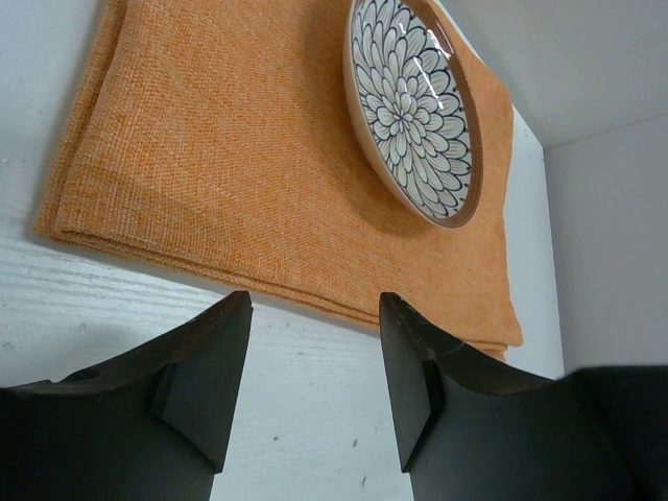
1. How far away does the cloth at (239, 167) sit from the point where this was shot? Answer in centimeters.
21.7
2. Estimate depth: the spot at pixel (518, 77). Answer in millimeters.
660
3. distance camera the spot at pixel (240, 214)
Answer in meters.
0.208
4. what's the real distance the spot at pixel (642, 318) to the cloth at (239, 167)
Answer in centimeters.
73.7
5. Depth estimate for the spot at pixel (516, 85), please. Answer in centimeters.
67.6
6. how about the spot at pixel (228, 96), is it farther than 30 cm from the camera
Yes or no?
no
